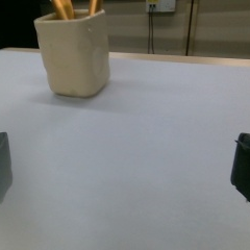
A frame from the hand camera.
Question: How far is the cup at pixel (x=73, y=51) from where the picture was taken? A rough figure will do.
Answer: Around 29 centimeters.

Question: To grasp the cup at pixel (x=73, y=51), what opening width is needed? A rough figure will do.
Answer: Something like 9 centimeters.

